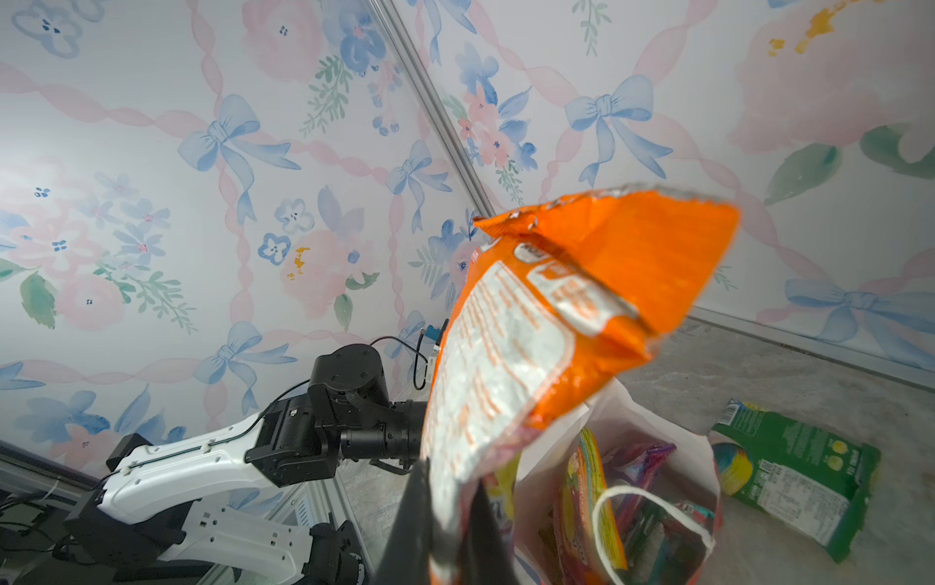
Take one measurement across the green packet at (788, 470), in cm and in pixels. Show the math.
Real size ~ 12.2 cm
Endpoints: (773, 515), (805, 423)
Size in the image = sqrt((805 - 773)**2 + (515 - 423)**2) = 97 px
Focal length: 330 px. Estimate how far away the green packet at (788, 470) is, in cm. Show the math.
Distance = focal length * real size / size in the image = 330 * 12.2 / 97 = 41.5 cm
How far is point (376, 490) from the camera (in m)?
0.719
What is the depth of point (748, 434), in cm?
43.7
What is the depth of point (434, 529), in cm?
7.2
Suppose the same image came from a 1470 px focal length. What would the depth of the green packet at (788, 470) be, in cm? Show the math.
Distance = focal length * real size / size in the image = 1470 * 12.2 / 97 = 184.9 cm
